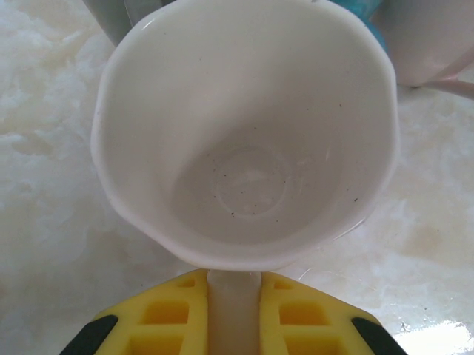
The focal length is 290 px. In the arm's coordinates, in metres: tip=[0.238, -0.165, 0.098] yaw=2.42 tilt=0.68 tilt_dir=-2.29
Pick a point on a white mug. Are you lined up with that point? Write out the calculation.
White mug: at (245, 134)
Spot straight below the gripper: (234, 286)
Offset right in the image ≈ 0.005 m
Offset up in the image ≈ 0.067 m
Image right, in the arm's axes = (cos(yaw), sin(yaw)) = (cos(2.42), sin(2.42)) = (-0.751, 0.661)
Image up, in the arm's axes = (-sin(yaw), cos(yaw)) = (-0.661, -0.751)
Move = offset right × image right + offset up × image up = 0.005 × (-0.751, 0.661) + 0.067 × (-0.661, -0.751) = (-0.048, -0.047) m
New position = tip + move = (0.238, -0.165) + (-0.048, -0.047) = (0.190, -0.212) m
Distance to move = √((-0.048)² + (-0.047)²) = 0.067 m
Lined up (within 0.02 m)? 0.067 ≥ 0.02, so no
